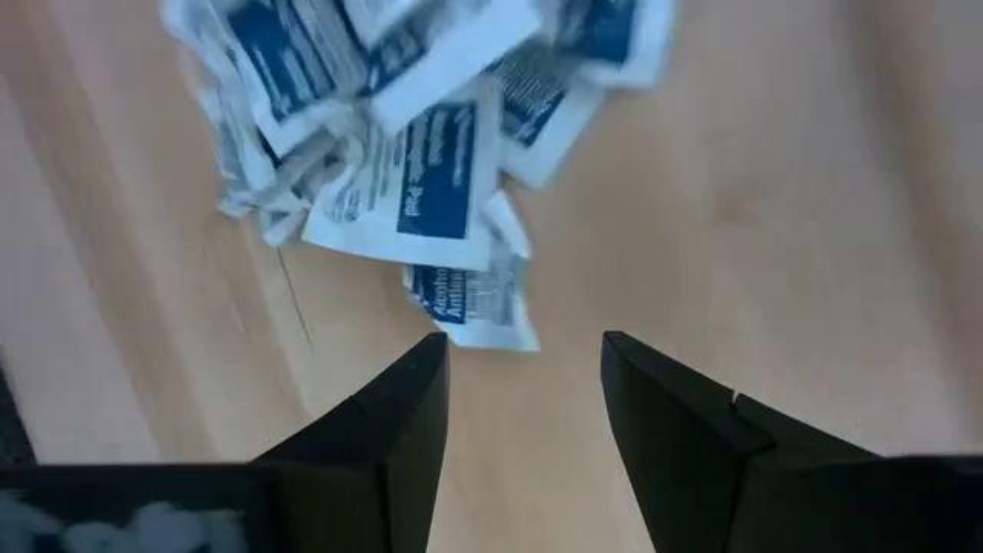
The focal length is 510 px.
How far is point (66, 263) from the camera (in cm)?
19.1
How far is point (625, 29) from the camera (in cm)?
11.7
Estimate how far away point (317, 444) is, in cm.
6.2
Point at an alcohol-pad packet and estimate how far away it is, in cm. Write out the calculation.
Pixel: (616, 33)
Edges: (558, 43), (668, 43)
Size in the image = 668 - 558 = 110 px
Actual size: about 2.6 cm
Depth = focal length * actual size / size in the image = 510 * 2.6 / 110 = 12.1 cm
